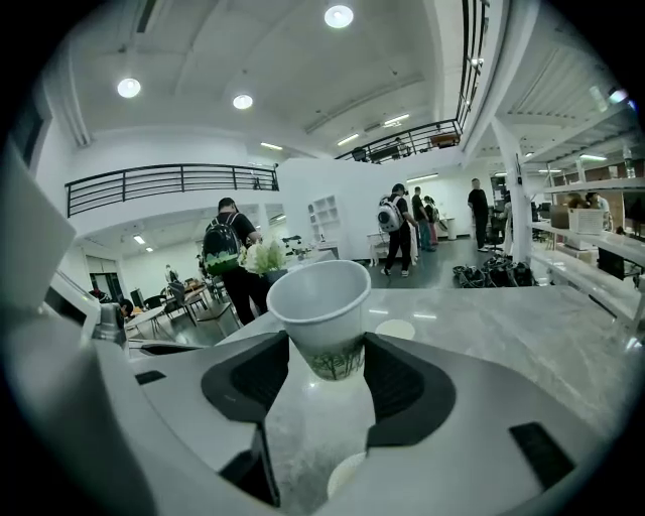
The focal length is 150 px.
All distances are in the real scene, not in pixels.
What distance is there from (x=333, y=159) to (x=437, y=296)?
412.9 cm

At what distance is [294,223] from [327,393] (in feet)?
15.099

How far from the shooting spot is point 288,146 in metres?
4.689

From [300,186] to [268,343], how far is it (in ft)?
15.297

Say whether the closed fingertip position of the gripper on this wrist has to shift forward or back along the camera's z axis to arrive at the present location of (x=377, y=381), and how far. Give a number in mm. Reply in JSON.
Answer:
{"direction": "back", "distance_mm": 22}

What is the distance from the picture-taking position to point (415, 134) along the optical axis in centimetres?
339.5

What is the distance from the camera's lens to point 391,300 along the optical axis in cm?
50.2

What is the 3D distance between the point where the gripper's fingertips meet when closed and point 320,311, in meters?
0.021

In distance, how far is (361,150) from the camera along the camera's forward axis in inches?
172.69

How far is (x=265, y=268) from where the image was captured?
0.425 m

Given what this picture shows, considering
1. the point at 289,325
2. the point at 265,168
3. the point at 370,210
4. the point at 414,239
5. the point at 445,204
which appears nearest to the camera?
the point at 289,325

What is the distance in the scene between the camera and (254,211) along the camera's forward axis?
170.17 inches

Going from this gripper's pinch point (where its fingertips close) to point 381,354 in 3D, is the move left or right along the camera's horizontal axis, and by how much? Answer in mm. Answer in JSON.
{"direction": "right", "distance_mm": 41}

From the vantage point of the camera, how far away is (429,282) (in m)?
1.974

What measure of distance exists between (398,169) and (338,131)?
373.7 centimetres

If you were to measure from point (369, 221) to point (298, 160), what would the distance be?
2.785 m

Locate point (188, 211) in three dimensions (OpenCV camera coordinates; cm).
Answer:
(-322.6, -116.0, 277.8)

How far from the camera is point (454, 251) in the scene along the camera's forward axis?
2993 mm

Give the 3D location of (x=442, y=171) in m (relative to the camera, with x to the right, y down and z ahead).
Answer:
(3.618, -2.744, 3.633)

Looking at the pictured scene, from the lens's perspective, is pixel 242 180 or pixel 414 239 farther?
pixel 242 180

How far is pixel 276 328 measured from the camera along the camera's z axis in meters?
0.485

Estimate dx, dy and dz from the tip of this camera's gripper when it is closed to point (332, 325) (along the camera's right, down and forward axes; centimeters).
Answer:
(1.0, -1.5, -2.2)

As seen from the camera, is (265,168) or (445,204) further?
(265,168)

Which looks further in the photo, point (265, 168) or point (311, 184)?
point (265, 168)

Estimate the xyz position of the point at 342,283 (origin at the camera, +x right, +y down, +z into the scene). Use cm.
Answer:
(1.3, 1.9, 12.0)

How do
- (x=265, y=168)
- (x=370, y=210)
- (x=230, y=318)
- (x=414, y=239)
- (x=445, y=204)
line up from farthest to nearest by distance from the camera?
(x=265, y=168) > (x=445, y=204) > (x=370, y=210) > (x=414, y=239) > (x=230, y=318)

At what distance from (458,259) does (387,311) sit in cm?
318.5
